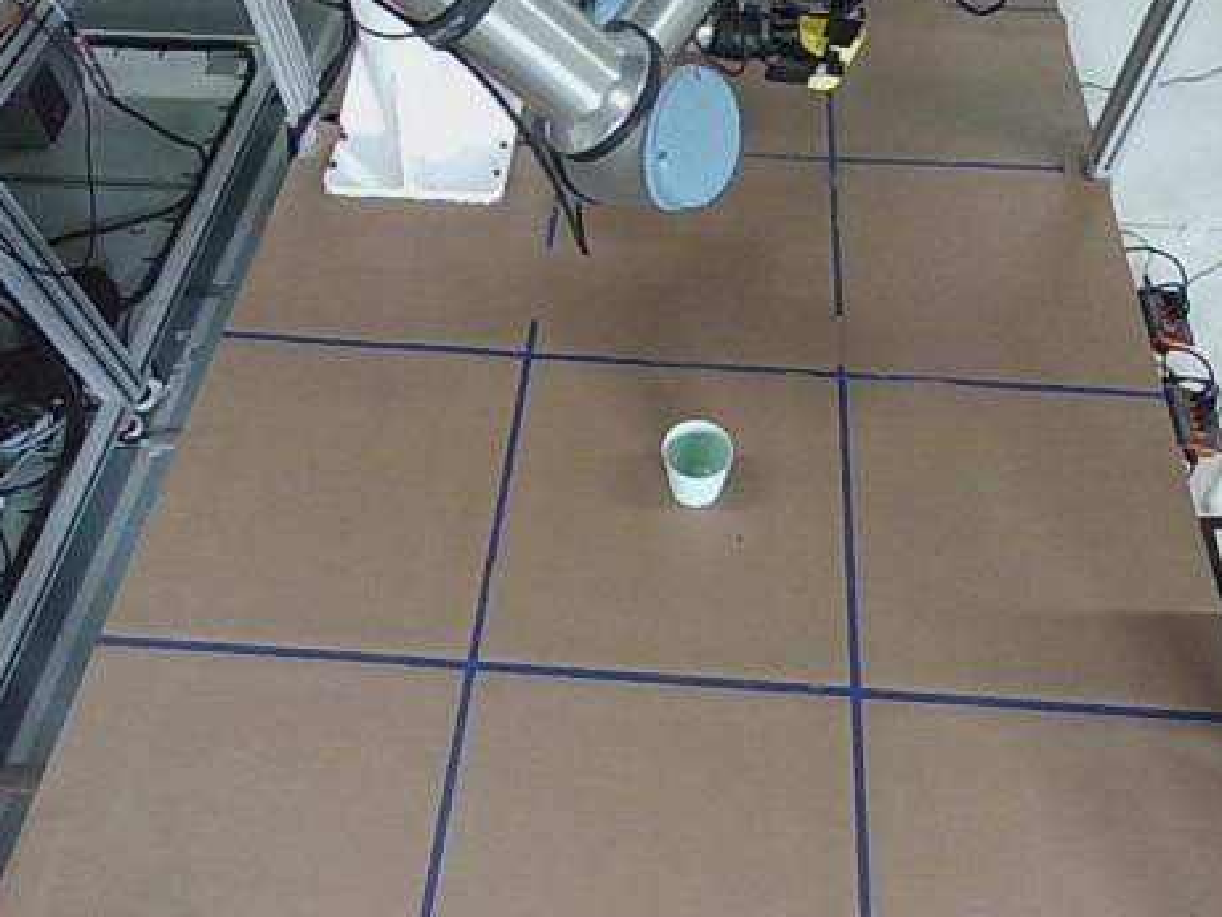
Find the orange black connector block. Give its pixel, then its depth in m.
(1191, 386), 1.295 m
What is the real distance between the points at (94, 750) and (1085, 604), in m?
1.032
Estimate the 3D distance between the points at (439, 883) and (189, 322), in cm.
181.3
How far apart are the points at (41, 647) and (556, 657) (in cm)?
138.7
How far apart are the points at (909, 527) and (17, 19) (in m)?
1.718
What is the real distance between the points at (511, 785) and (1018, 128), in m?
1.183
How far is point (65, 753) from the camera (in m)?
0.970
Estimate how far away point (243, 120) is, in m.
2.603
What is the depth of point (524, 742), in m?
0.978
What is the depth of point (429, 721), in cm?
98.8
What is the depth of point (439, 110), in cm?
138.4
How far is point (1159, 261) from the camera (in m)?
1.481
